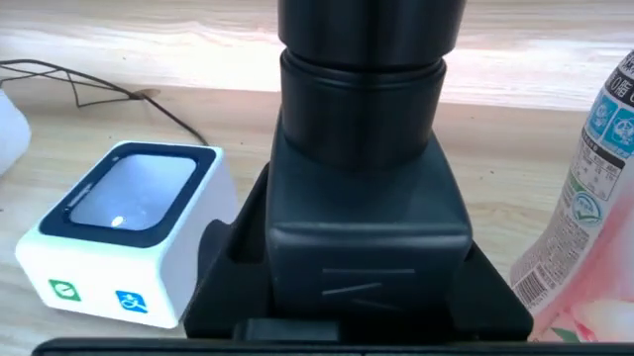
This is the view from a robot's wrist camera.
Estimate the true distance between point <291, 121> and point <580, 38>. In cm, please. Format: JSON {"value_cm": 45.2}
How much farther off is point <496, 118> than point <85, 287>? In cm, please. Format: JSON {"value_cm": 23.2}
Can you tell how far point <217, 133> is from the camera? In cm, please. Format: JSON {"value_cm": 42.6}
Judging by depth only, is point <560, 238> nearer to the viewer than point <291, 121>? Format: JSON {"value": false}
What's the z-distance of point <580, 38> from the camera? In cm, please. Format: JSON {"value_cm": 37.1}
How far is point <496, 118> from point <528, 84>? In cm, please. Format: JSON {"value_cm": 5.6}
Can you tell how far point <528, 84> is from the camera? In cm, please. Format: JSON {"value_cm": 41.1}
